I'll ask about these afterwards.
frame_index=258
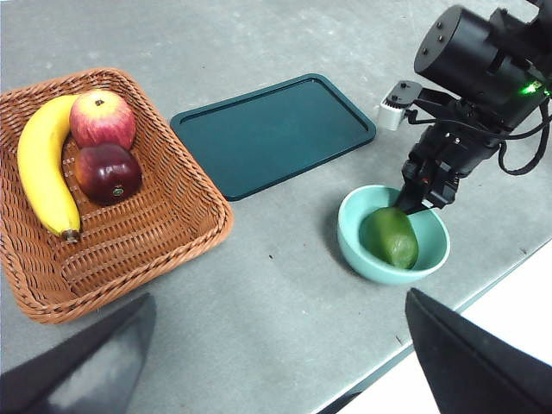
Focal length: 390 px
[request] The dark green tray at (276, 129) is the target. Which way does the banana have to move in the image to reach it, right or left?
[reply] right
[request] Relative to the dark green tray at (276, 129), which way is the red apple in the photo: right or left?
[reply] left
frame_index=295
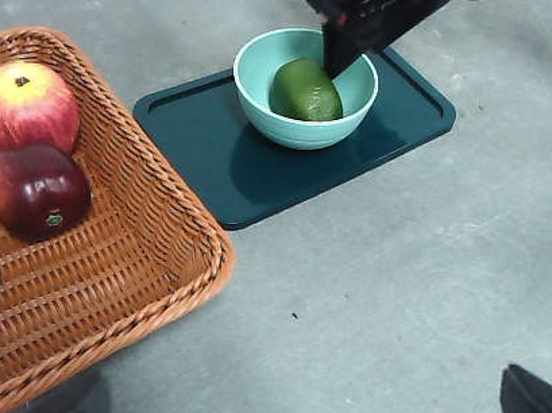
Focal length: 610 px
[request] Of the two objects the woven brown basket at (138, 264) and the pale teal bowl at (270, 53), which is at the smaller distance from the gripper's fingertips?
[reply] the woven brown basket
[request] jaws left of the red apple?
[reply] no
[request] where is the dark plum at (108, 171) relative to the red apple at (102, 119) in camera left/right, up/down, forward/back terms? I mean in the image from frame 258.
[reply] 1.6 cm right / 5.7 cm down / 2.2 cm back
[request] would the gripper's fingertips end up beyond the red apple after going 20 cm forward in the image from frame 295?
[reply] no
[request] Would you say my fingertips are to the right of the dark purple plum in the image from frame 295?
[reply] yes
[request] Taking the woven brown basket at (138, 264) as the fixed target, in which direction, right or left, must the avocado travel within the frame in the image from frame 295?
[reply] left
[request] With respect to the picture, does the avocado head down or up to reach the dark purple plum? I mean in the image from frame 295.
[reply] down
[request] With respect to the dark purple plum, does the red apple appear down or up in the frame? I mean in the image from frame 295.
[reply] up
